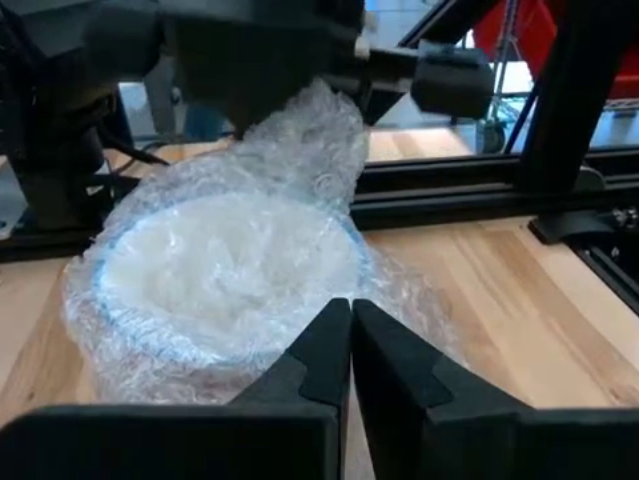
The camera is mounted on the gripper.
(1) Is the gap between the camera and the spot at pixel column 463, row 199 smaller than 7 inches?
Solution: no
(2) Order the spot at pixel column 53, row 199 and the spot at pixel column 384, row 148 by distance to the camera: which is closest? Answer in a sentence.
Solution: Depth-wise, of the spot at pixel column 53, row 199 and the spot at pixel column 384, row 148, the nearer is the spot at pixel column 53, row 199.
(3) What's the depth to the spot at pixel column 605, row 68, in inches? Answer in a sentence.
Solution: Judging by eye, the spot at pixel column 605, row 68 is 10.9 inches from the camera.
